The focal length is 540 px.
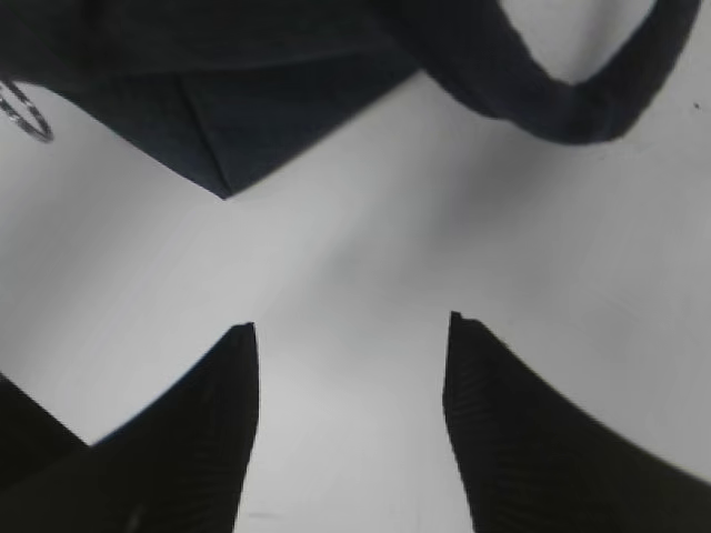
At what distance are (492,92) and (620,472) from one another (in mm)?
59

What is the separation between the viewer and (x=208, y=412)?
84 mm

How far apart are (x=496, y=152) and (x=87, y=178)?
173 mm

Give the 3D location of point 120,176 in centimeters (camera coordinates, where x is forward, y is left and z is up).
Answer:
(23.2, 10.1, 3.0)

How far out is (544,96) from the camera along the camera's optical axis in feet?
0.313

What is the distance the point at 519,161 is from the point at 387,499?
0.151 m

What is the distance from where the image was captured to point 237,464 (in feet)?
0.337

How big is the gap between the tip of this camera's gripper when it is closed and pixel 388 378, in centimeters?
11.2

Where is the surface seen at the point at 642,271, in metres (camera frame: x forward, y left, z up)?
(0.227, -0.118, -0.011)

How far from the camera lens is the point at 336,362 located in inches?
9.02

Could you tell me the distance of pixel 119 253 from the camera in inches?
9.12

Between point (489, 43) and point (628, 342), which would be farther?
point (628, 342)

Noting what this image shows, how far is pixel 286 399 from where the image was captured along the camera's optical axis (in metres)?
0.229

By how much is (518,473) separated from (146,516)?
0.162 feet

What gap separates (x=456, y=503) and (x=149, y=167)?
0.623 feet

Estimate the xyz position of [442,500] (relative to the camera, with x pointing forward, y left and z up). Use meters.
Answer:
(0.226, -0.035, -0.105)

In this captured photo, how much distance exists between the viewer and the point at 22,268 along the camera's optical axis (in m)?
0.232

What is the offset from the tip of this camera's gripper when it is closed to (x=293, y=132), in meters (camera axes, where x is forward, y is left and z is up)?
(0.070, 0.021, 0.065)

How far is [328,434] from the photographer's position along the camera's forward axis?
0.228 metres

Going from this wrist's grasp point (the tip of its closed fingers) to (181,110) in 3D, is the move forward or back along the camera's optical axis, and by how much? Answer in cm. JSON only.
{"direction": "forward", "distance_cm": 4.2}

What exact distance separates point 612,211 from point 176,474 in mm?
209

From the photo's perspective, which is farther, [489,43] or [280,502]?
[280,502]

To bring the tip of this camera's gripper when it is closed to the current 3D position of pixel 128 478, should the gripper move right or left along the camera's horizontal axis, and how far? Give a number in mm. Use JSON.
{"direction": "left", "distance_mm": 26}

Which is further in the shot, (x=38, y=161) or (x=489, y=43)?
(x=38, y=161)

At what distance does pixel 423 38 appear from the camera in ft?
0.261
